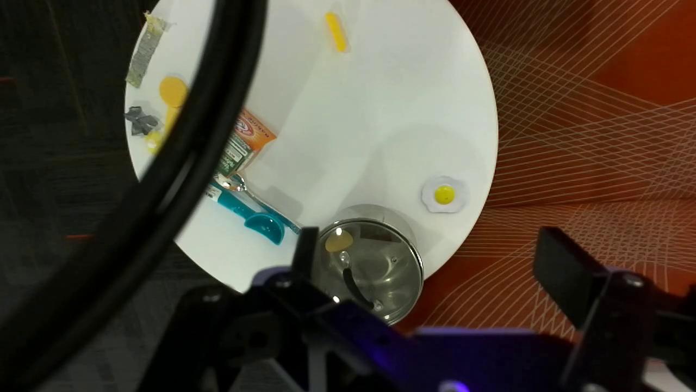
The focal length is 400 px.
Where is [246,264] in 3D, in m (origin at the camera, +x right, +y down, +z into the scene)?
(-0.173, 0.110, 0.661)

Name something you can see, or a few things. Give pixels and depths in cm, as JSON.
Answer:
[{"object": "toy egg", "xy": [444, 194], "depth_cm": 55.4}]

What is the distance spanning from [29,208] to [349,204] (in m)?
1.732

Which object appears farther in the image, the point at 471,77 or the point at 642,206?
the point at 642,206

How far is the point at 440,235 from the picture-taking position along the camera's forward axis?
578 mm

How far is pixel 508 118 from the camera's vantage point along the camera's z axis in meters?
0.772

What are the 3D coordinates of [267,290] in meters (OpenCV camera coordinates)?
(-0.024, 0.026, 0.112)

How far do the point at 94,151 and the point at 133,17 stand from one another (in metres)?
0.533

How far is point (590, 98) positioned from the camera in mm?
737

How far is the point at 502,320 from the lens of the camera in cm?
66.0

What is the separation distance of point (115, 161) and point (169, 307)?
2.192 feet

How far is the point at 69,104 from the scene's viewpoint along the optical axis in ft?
4.872

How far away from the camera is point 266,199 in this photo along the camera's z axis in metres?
0.606

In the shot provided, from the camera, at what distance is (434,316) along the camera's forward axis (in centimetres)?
68.1

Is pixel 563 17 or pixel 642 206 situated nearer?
pixel 563 17

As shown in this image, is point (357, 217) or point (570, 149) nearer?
point (357, 217)

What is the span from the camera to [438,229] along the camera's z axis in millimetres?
577

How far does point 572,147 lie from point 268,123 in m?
0.581
